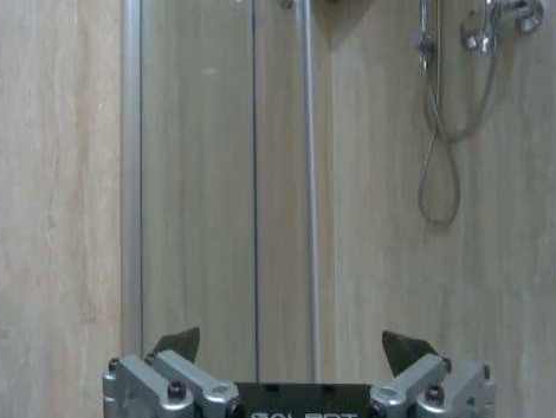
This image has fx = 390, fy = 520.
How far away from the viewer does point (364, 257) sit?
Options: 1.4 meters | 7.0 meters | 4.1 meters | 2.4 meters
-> 1.4 meters
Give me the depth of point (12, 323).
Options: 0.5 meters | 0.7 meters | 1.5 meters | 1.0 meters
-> 0.7 meters
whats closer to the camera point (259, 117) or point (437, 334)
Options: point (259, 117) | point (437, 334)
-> point (259, 117)
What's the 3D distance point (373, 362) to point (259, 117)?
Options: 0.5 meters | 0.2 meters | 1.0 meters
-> 1.0 meters
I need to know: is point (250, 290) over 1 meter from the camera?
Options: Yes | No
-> No
